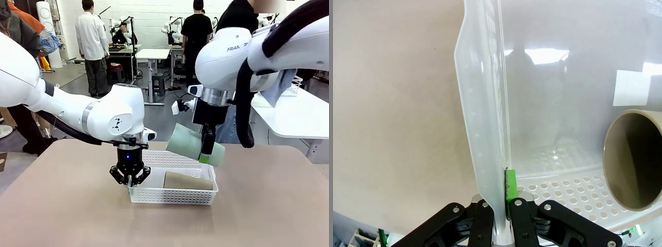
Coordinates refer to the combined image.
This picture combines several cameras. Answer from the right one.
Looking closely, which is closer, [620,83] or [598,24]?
[598,24]

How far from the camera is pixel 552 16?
128 mm

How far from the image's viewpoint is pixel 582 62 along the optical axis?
0.476 ft

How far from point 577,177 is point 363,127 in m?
0.258

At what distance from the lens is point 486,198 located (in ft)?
0.307

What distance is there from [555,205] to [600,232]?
0.102 feet

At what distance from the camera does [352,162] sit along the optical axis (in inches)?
8.18

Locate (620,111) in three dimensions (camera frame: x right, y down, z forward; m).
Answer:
(0.133, -0.015, 0.170)

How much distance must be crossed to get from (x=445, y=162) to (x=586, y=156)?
0.160 m

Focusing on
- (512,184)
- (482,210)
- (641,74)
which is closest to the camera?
(482,210)

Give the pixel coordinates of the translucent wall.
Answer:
(482,129)

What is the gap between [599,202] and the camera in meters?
0.164

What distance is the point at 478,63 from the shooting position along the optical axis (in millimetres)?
73

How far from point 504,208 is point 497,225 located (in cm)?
1.1

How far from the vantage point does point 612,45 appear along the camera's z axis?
0.135m

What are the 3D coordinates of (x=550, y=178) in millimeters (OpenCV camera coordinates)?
(61, 60, 201)

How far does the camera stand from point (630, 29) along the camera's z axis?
127 millimetres

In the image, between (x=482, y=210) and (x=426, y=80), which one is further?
(x=426, y=80)
